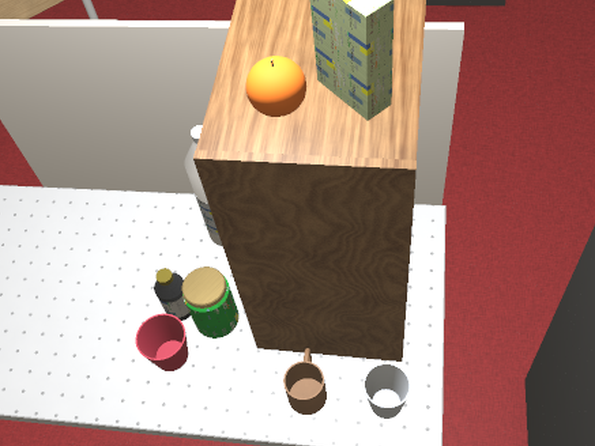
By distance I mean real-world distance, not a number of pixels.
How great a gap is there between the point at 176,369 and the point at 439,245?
0.566 m

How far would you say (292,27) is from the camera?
1000 millimetres

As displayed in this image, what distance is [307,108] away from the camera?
0.915 metres

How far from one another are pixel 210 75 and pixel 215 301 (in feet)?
1.764

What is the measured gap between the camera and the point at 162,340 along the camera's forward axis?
137.0 cm

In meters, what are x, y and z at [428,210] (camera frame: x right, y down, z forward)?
(0.269, -0.027, 1.495)

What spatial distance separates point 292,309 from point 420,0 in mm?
522

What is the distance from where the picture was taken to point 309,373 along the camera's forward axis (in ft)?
4.228

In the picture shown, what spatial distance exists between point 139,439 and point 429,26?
1535mm

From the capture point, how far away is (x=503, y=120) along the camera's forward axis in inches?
110.16

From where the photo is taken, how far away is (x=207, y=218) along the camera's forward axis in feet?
4.643

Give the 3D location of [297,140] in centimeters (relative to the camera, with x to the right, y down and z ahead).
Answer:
(0.0, -10.1, 88.6)

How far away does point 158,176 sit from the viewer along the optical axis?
188.9 centimetres

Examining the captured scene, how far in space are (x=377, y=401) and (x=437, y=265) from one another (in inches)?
11.97

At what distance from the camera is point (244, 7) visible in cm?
103.3

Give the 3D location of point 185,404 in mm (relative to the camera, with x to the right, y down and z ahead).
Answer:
(-203, 330, 1309)

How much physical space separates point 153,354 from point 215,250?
0.835ft

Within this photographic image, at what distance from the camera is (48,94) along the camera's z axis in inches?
65.69
